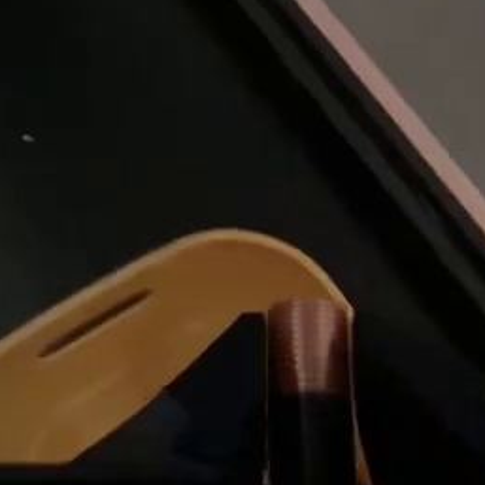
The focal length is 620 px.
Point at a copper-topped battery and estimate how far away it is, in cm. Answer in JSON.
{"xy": [306, 321], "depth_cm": 9.7}
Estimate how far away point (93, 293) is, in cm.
14.0
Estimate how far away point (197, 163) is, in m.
0.22
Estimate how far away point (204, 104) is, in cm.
22.7
